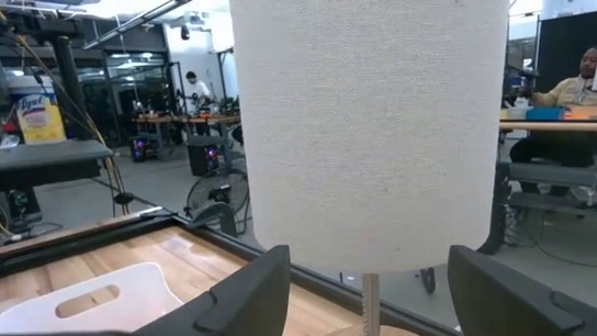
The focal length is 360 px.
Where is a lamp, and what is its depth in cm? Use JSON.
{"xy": [371, 75], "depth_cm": 17.1}
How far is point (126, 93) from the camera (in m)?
4.533
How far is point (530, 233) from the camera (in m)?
2.339
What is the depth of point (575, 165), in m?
2.075
